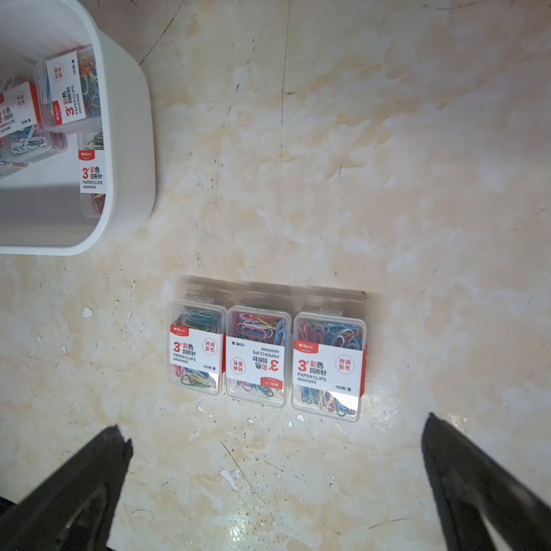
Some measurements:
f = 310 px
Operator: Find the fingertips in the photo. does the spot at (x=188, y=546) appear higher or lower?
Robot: Lower.
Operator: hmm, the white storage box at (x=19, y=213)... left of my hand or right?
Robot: Left.
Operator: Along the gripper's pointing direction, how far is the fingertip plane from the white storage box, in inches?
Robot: 10 inches.
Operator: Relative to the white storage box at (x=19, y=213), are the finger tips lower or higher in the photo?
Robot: Lower.
